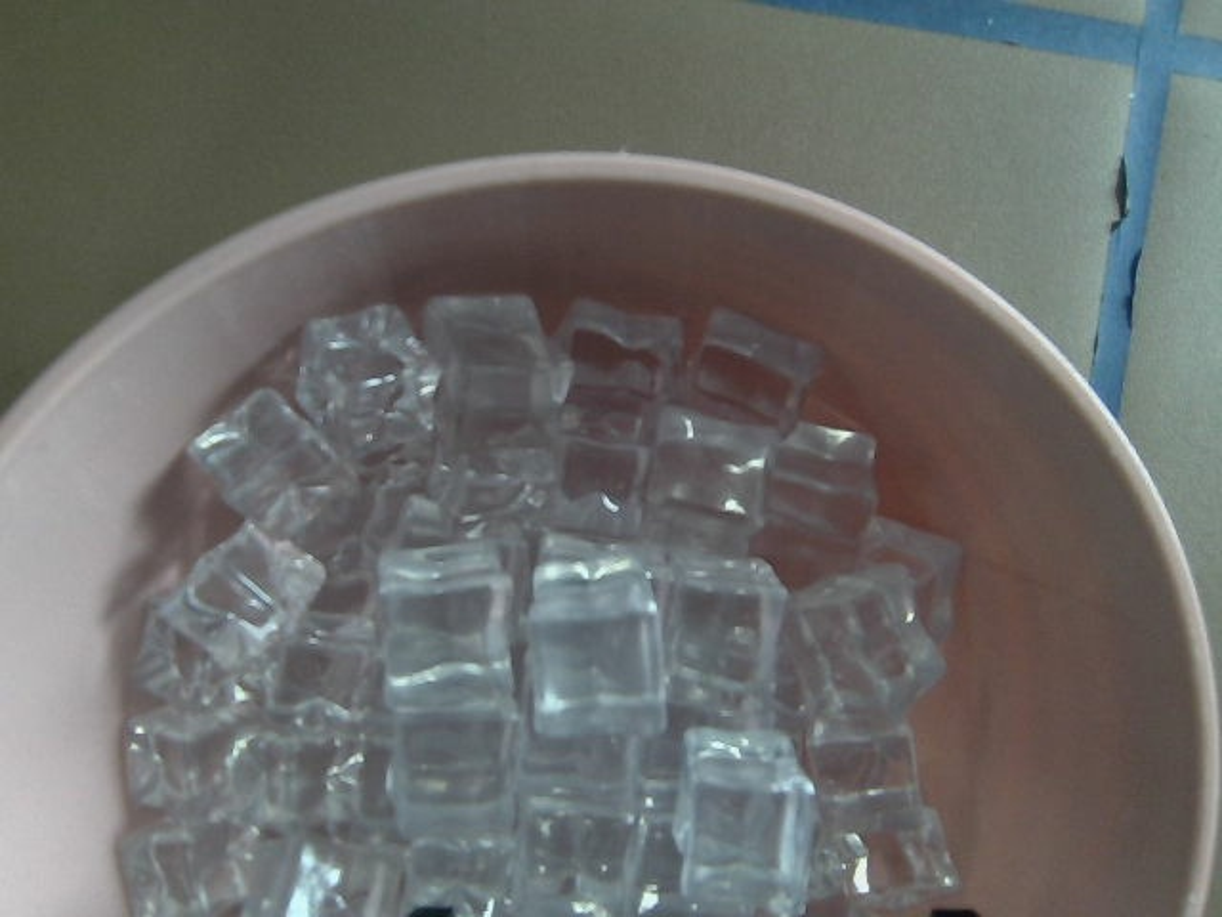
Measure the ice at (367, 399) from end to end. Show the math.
Physical size ≈ 2.8 cm
Edges: (367, 308), (367, 465)
Size in the image = 465 − 308 = 157 px
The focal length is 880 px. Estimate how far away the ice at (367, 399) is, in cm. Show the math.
Depth = focal length × physical size / size in the image = 880 × 2.8 / 157 = 15.7 cm
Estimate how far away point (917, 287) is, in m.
0.131
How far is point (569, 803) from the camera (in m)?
0.166
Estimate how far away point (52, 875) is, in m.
0.150
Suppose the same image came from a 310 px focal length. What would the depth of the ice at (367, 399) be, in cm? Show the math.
Depth = focal length × physical size / size in the image = 310 × 2.8 / 157 = 5.5 cm
